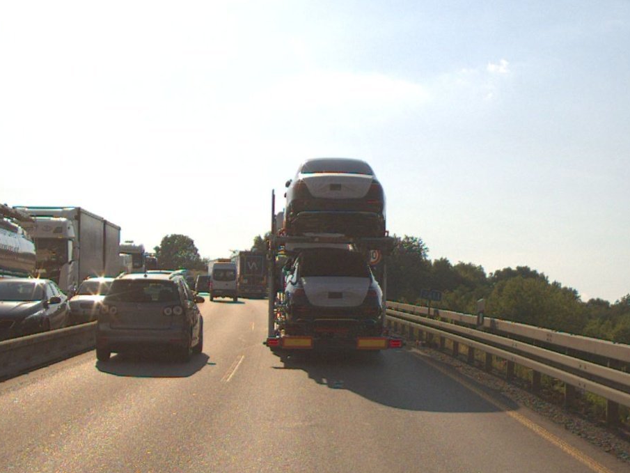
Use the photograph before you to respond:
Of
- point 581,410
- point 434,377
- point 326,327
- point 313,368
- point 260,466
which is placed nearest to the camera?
point 260,466

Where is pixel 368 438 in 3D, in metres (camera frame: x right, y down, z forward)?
(0.54, 1.93, 11.20)

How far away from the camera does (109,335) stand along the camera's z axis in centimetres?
1977

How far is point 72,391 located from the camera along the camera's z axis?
1516 cm

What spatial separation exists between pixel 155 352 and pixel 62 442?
9301 millimetres

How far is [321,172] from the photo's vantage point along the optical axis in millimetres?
20593

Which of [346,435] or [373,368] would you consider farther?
[373,368]

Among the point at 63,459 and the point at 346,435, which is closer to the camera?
the point at 63,459

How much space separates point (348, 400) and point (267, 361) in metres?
6.51

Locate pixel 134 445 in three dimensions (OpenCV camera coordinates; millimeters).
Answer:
(-1696, 1864, 10527)

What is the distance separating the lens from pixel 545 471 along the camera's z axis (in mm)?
9345

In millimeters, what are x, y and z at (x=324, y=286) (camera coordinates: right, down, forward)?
(160, 861, 20212)

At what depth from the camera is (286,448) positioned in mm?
10335

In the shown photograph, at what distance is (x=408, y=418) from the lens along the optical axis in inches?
501

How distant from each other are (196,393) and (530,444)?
5.84m

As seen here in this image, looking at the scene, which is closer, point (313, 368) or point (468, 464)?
point (468, 464)

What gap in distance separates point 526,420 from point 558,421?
1.20 feet

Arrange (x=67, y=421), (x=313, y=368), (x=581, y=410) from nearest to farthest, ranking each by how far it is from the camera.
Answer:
(x=67, y=421) → (x=581, y=410) → (x=313, y=368)

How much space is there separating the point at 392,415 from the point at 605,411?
2.64m

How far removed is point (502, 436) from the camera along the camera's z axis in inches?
445

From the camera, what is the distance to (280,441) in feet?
35.0

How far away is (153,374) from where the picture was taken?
59.4ft

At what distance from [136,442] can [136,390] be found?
4.79 m
